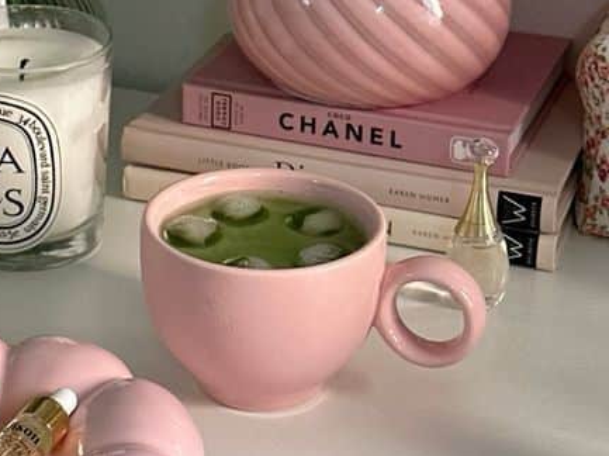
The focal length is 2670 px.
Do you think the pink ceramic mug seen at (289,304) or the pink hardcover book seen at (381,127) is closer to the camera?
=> The pink ceramic mug
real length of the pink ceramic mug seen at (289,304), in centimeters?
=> Approx. 13.7 cm
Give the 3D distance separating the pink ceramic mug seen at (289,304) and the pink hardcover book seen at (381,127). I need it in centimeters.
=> Approx. 19.2 cm
